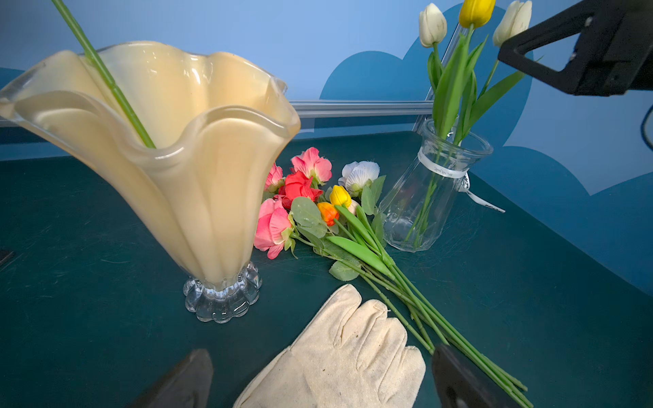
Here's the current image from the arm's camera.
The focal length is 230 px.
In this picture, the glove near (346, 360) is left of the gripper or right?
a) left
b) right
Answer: b) right
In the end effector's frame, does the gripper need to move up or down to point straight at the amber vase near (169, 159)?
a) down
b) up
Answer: b) up
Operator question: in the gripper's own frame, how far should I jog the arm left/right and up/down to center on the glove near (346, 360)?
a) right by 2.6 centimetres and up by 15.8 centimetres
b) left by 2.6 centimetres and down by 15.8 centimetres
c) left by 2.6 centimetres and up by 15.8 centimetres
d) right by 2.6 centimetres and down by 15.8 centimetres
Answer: d) right by 2.6 centimetres and down by 15.8 centimetres
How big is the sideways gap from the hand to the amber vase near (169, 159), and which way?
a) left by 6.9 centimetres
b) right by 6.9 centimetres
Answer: a) left by 6.9 centimetres
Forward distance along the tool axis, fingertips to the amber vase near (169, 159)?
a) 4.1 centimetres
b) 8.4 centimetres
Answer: a) 4.1 centimetres
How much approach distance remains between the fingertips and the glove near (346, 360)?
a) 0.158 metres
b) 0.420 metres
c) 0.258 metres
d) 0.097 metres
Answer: d) 0.097 metres
